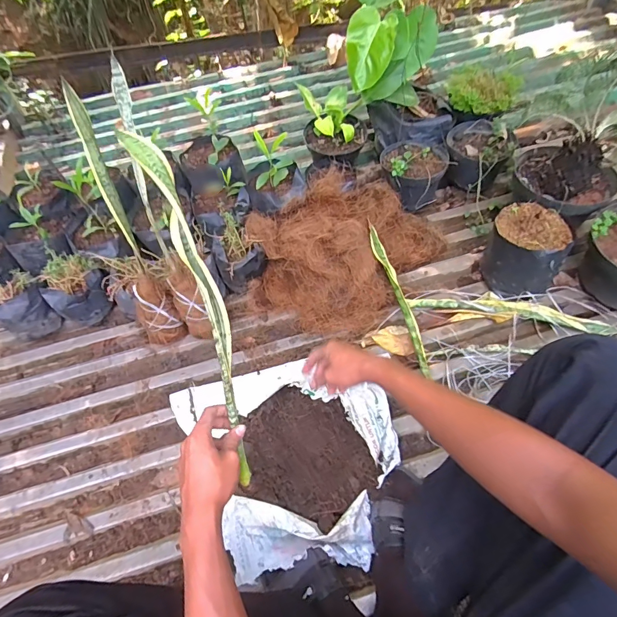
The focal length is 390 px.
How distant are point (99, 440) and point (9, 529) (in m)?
0.21

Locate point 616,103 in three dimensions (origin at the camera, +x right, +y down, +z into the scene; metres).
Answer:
(1.037, -0.692, 1.312)

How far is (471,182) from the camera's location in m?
0.99

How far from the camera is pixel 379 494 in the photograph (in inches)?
25.90

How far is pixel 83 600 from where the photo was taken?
1.235 feet

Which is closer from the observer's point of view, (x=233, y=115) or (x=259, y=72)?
(x=233, y=115)

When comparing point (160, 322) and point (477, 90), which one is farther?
point (477, 90)

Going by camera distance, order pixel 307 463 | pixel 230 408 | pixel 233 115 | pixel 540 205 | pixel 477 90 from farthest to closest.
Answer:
pixel 233 115 > pixel 477 90 > pixel 540 205 > pixel 307 463 > pixel 230 408

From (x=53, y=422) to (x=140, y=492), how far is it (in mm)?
272

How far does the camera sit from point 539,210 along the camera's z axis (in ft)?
2.70

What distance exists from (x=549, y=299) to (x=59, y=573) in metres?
1.11

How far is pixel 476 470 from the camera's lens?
40.6cm

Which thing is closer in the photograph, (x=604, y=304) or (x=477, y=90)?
(x=604, y=304)

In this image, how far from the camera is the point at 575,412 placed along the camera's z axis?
15.99 inches

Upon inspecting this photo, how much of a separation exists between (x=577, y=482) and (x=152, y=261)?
0.87m

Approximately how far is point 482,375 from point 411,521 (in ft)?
1.15

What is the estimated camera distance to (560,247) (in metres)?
0.81

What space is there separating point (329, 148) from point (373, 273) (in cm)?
41.0

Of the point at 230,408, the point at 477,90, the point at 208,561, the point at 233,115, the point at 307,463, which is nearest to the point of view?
the point at 208,561

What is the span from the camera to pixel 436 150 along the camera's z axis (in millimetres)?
1038

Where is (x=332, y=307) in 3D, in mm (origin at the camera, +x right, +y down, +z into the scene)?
(55, -3, 892)

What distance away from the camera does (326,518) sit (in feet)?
2.06

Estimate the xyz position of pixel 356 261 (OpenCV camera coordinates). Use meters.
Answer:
(0.111, -0.110, 0.902)
